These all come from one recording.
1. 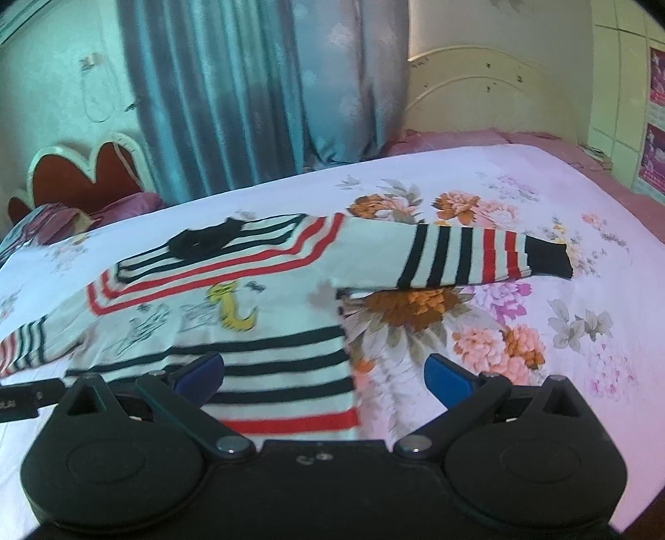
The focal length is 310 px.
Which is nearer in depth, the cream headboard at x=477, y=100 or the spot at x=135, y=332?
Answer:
the spot at x=135, y=332
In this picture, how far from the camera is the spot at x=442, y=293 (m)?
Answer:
0.36 m
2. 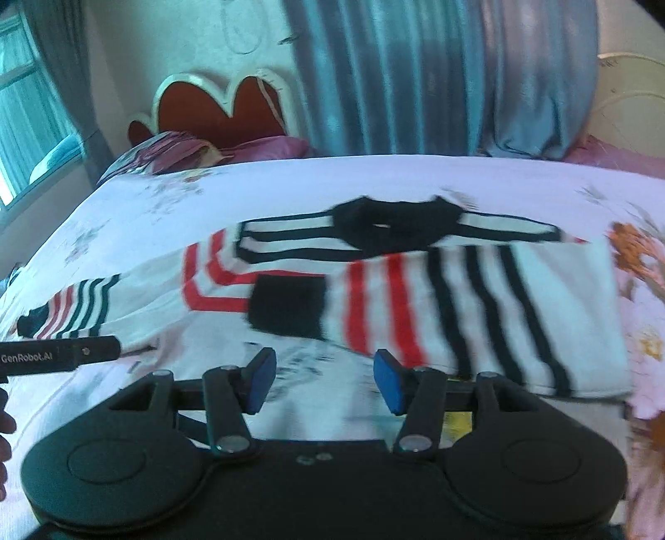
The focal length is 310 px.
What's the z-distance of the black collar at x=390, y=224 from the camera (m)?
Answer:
0.32 m
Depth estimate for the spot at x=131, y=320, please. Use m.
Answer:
0.28 m
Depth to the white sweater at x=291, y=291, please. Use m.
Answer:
0.27 m
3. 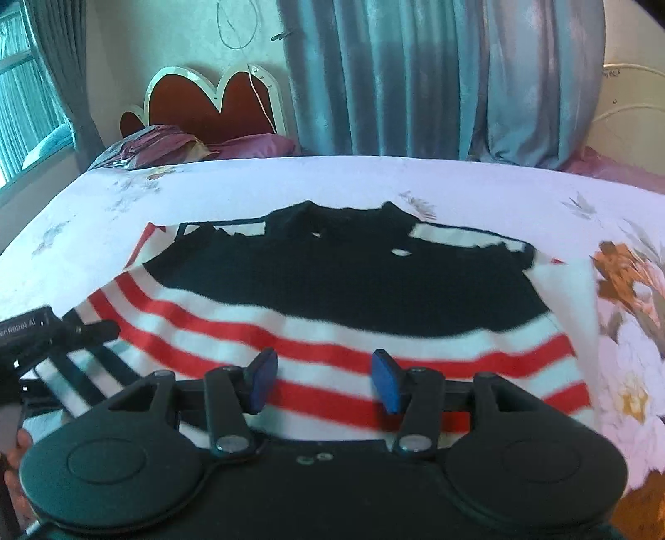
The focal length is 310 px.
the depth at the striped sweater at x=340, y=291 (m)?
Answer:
0.23 m
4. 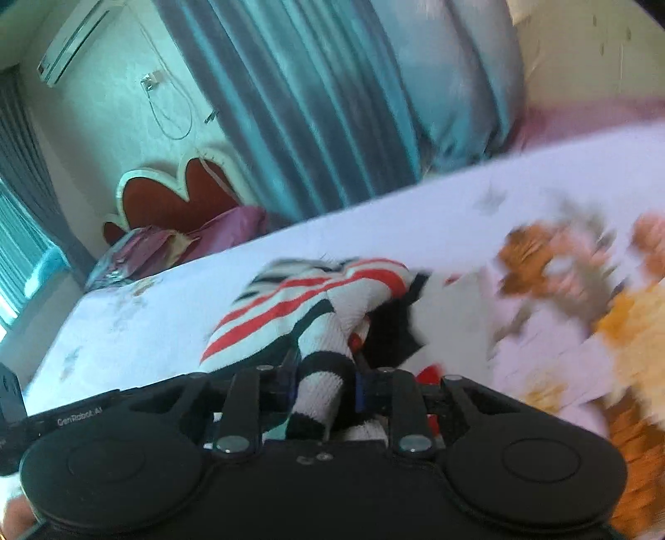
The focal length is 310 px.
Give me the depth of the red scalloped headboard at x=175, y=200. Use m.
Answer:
1.62 m
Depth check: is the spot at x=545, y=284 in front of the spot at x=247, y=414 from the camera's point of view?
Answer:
no
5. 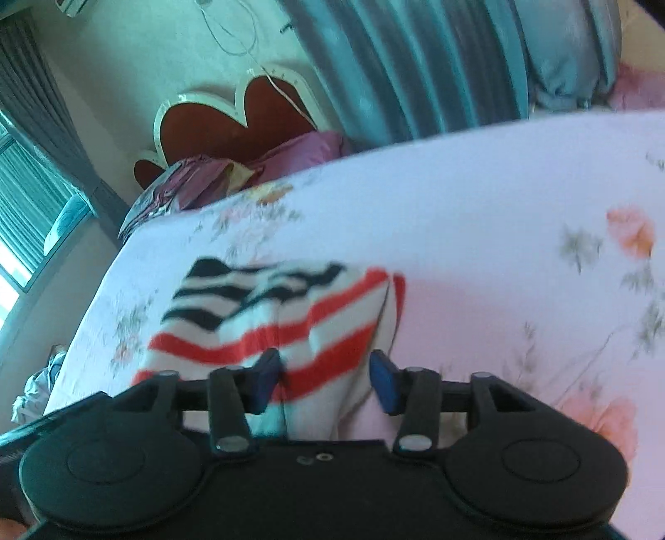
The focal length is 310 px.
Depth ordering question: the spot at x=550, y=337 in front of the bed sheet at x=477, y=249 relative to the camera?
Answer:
yes
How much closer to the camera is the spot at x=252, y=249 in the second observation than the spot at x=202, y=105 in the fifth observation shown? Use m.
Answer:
0.93 m
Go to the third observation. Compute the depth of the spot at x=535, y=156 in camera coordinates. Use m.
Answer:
0.95 m
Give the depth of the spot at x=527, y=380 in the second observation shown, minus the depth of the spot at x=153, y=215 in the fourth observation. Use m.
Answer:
-1.54 m
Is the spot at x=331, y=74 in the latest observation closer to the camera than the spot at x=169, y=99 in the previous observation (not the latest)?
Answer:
yes
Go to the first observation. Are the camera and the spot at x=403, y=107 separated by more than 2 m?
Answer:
no
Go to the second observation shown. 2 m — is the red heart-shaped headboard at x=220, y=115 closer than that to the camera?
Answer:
yes
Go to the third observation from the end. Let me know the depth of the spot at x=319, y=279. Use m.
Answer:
0.24 m
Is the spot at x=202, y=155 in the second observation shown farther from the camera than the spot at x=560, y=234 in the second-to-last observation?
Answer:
yes
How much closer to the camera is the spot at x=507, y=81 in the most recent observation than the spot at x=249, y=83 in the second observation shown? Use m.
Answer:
0.45 m
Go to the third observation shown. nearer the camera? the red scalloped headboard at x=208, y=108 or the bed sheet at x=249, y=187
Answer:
the bed sheet
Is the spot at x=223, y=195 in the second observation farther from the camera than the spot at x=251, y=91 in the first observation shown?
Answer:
no
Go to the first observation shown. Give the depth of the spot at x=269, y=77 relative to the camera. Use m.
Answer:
1.28 m
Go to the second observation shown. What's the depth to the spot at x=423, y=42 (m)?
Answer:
0.95 m
